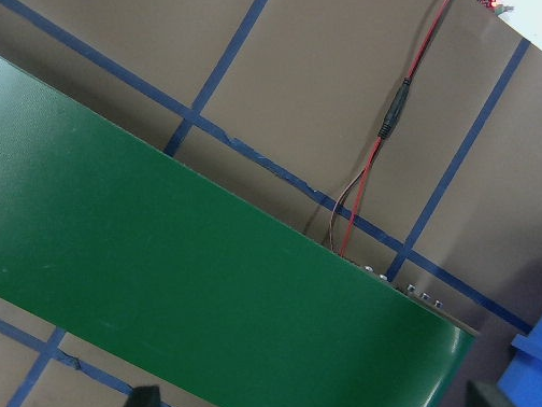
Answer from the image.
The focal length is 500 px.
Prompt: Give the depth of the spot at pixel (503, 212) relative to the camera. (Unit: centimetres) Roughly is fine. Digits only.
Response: 49

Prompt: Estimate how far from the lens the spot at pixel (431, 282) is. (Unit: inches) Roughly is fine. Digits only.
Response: 19

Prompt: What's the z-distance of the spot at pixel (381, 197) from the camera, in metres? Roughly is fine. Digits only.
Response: 0.47

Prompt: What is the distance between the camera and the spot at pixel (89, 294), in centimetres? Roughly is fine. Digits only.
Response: 36

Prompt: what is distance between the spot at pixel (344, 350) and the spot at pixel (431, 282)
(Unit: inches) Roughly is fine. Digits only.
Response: 5

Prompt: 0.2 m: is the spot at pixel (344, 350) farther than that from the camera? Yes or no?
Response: Yes.

